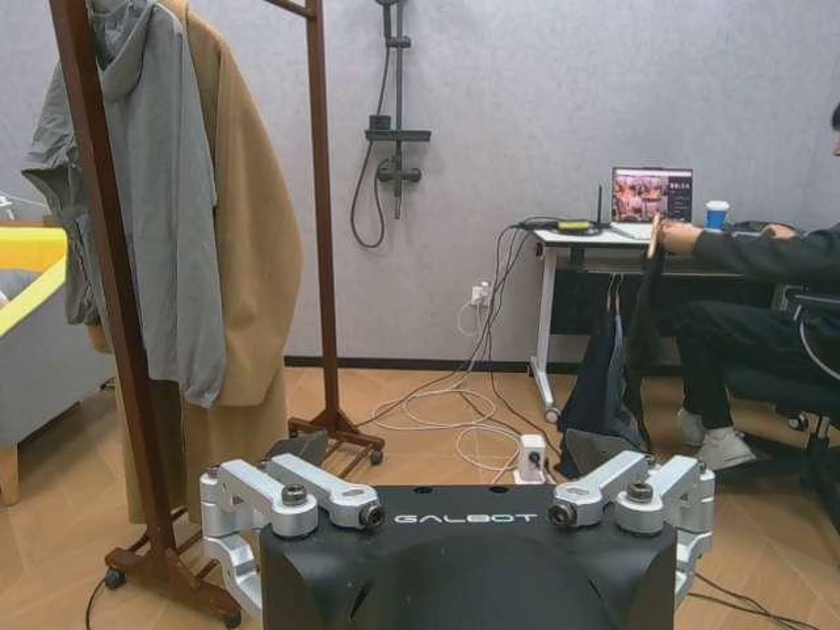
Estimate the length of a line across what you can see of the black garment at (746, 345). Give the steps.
Physical size: about 37.5 cm
Edge pixels: (684, 376), (794, 323)
Size in the image = sqrt((794 - 684)^2 + (376 - 323)^2) = 122 px
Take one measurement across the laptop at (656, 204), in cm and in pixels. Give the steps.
Physical size: about 33.6 cm
Edge pixels: (612, 204), (691, 204)
Size in the image = 691 - 612 = 79 px
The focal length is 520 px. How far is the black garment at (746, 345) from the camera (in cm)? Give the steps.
Distance = focal length * physical size / size in the image = 520 * 37.5 / 122 = 159.8 cm
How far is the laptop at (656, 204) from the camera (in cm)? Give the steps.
Distance = focal length * physical size / size in the image = 520 * 33.6 / 79 = 221.2 cm
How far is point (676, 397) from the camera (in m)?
2.334
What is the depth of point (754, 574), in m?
1.353
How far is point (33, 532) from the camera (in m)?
1.450
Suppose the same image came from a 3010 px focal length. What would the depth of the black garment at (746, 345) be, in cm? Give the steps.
Distance = focal length * physical size / size in the image = 3010 * 37.5 / 122 = 925.2 cm
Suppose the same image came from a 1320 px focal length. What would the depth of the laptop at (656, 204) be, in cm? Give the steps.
Distance = focal length * physical size / size in the image = 1320 * 33.6 / 79 = 561.4 cm
